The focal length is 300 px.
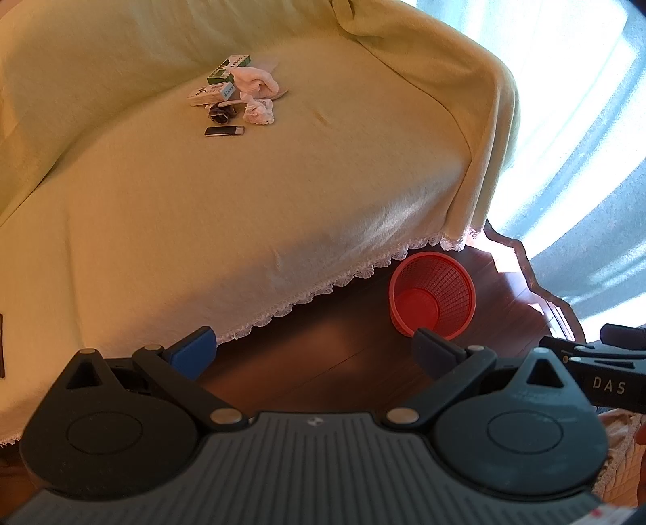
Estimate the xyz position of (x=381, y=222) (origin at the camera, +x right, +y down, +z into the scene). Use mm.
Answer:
(115, -54, 543)

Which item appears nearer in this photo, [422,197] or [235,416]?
[235,416]

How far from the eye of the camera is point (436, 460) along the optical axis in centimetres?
4.7

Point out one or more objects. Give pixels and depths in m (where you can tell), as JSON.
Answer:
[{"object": "pink rolled cloth", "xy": [259, 82], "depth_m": 0.529}, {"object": "red mesh basket", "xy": [431, 295]}, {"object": "yellow-covered sofa", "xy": [242, 209], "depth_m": 0.477}, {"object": "crumpled white tissue", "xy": [259, 112], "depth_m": 0.518}, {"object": "white box", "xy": [211, 92], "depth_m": 0.533}, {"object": "black lighter-like bar", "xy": [224, 131], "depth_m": 0.541}]

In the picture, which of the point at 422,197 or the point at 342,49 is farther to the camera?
the point at 342,49

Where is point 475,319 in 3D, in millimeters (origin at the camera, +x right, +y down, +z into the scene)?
(448, 189, 770)

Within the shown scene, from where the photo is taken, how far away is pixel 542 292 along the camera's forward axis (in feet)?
2.317

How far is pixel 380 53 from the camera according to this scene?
2.104ft

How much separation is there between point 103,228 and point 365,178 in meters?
0.499

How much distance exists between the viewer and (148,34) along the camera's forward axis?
47.0 centimetres

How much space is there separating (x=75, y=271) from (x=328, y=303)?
596 mm

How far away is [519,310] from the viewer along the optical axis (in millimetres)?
768

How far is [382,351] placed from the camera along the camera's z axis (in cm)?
71.5

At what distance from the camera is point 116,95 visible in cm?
55.2

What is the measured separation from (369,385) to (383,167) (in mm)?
504

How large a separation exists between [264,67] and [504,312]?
36.79 inches

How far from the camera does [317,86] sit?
59.7cm

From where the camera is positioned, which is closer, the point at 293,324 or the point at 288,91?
the point at 288,91
